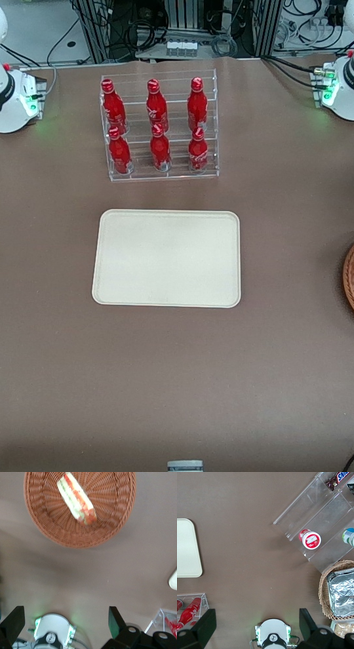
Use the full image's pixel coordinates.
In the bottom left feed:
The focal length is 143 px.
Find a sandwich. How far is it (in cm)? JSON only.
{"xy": [75, 498], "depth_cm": 33.6}
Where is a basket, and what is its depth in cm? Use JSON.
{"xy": [69, 535], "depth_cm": 46.1}
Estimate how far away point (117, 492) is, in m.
0.405
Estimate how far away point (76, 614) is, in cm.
66.0
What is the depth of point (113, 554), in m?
0.504
